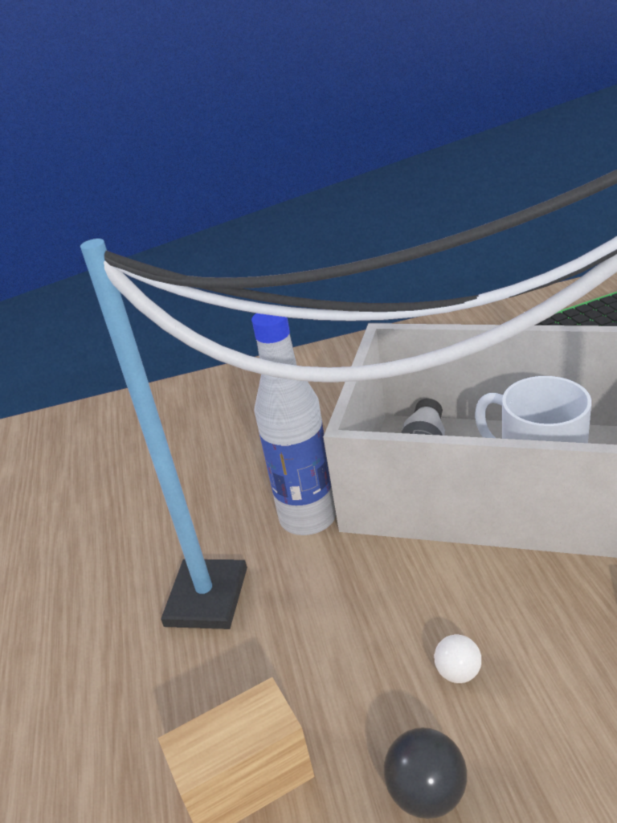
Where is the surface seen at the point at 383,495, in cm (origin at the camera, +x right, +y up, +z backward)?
(7.0, -7.8, -72.7)

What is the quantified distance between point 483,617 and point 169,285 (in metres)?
0.382

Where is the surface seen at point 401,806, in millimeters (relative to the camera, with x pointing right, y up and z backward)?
(62, -263, -520)

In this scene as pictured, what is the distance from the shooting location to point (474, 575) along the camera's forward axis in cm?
70.5

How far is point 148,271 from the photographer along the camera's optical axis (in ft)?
1.720

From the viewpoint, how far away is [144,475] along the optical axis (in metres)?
0.890

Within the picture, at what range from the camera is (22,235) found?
10.405 feet

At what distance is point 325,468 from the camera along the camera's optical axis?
748mm

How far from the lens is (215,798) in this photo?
529mm

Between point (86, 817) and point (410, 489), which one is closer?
point (86, 817)

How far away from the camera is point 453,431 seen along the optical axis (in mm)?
870

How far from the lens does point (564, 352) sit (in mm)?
802

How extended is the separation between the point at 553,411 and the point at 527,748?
0.334 m

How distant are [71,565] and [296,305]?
1.375ft

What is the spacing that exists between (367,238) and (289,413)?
8.705 feet

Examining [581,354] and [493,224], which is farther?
[581,354]

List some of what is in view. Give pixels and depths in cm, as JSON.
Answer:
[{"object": "bottle", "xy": [292, 436], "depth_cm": 70.4}]

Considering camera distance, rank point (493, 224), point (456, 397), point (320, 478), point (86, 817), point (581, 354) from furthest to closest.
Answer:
1. point (456, 397)
2. point (581, 354)
3. point (320, 478)
4. point (86, 817)
5. point (493, 224)
